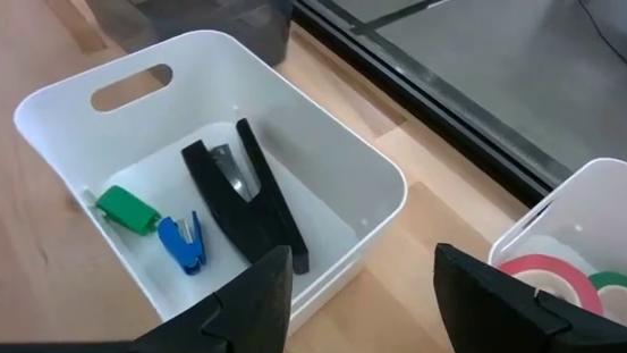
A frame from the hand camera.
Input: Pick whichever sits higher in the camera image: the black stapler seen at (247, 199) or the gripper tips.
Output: In the camera image, the black stapler seen at (247, 199) appears higher than the gripper tips.
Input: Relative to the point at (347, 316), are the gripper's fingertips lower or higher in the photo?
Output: In the photo, the gripper's fingertips appear higher than the point at (347, 316).
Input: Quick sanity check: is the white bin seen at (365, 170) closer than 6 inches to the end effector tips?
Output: yes
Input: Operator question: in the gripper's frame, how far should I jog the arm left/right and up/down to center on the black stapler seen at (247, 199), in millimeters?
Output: To center the black stapler seen at (247, 199) on the tool axis, the gripper moves 69 millimeters to the left and 27 millimeters down.
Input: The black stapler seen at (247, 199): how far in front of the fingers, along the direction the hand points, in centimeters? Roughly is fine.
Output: To be level with the black stapler seen at (247, 199), the gripper must still advance 13 centimeters.
